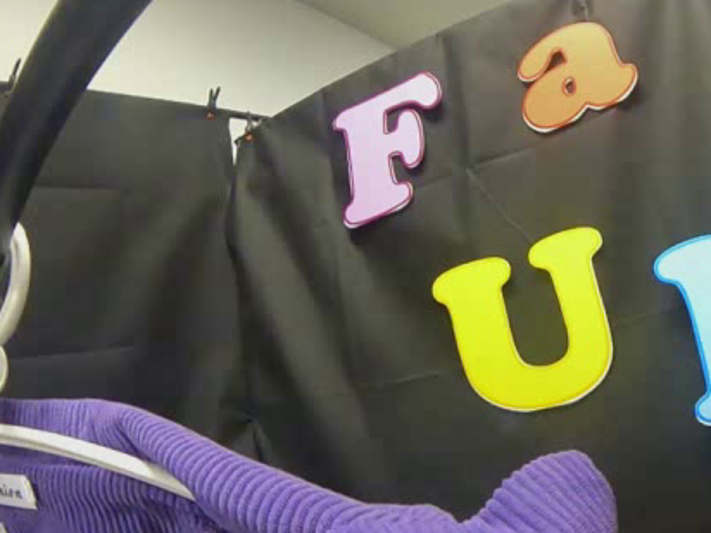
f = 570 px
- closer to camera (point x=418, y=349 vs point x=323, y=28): point x=418, y=349
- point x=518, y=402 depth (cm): 85.8
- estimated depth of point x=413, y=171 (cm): 114.8
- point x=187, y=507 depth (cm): 16.6
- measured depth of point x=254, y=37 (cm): 246.3
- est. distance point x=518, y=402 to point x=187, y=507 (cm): 78.2
